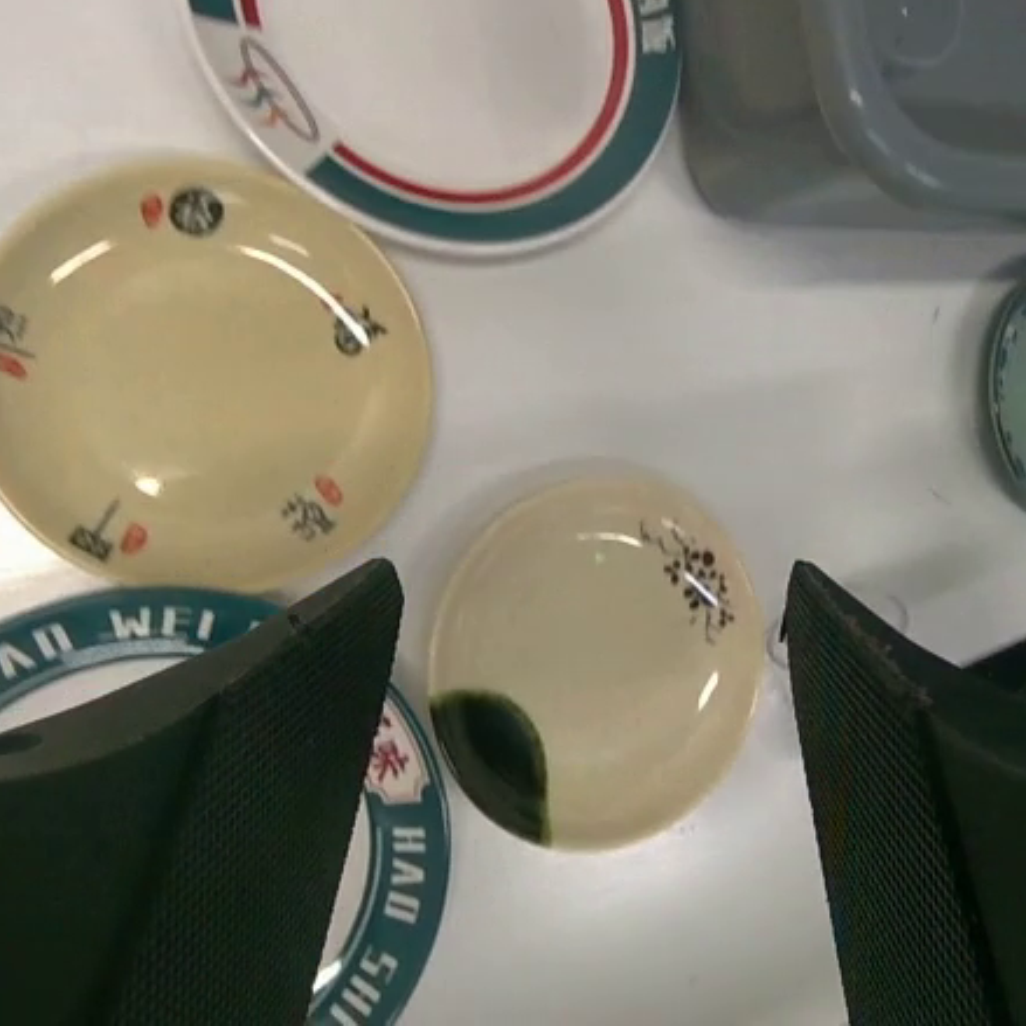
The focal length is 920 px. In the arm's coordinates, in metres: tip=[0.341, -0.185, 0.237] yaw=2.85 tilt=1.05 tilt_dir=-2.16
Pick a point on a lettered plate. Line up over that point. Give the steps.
Lettered plate: pixel (454, 68)
Where the gripper would land: (344, 567)
Offset right in the image ≈ 0.034 m
Offset up in the image ≈ 0.201 m
Image right, in the arm's axes = (cos(yaw), sin(yaw)) = (cos(2.85), sin(2.85)) = (-0.958, 0.287)
Image up, in the arm's axes = (-sin(yaw), cos(yaw)) = (-0.287, -0.958)
Move = offset right × image right + offset up × image up = 0.034 × (-0.958, 0.287) + 0.201 × (-0.287, -0.958) = (-0.090, -0.183) m
Goal = tip + move = (0.341, -0.185) + (-0.090, -0.183) = (0.251, -0.368) m
Length of the move = √((-0.090)² + (-0.183)²) = 0.204 m
Lined up before the move (within 0.02 m)? 0.204 ≥ 0.02, so no
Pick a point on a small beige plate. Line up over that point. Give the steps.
Small beige plate: pixel (195, 372)
Where the gripper would land: (344, 567)
Offset right in the image ≈ -0.055 m
Offset up in the image ≈ 0.069 m
Image right, in the arm's axes = (cos(yaw), sin(yaw)) = (cos(2.85), sin(2.85)) = (-0.958, 0.287)
Image up, in the arm's axes = (-sin(yaw), cos(yaw)) = (-0.287, -0.958)
Move = offset right × image right + offset up × image up = -0.055 × (-0.958, 0.287) + 0.069 × (-0.287, -0.958) = (0.033, -0.082) m
Goal = tip + move = (0.341, -0.185) + (0.033, -0.082) = (0.374, -0.267) m
Length of the move = √(0.033² + (-0.082)²) = 0.088 m
Lined up before the move (within 0.02 m)? 0.088 ≥ 0.02, so no
